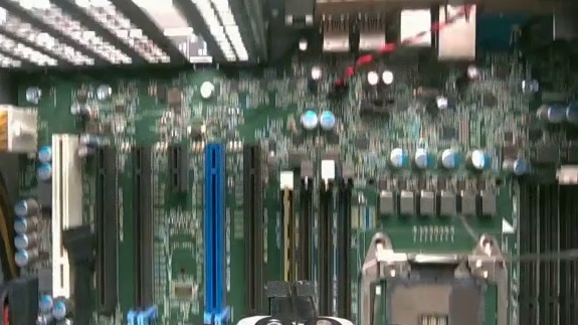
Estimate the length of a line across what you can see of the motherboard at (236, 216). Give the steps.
Physical size ≈ 28.1 cm
Endpoints: (16, 224), (536, 207)
Size in the image = √((536 − 16)² + (224 − 207)²) = 520 px
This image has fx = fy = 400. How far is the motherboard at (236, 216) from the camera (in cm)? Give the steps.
Distance = focal length × physical size / size in the image = 400 × 28.1 / 520 = 21.6 cm
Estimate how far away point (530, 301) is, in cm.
20.5
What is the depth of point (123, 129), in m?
0.22
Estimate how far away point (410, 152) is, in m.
0.21
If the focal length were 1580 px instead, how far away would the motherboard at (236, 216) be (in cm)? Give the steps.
Distance = focal length × physical size / size in the image = 1580 × 28.1 / 520 = 85.4 cm
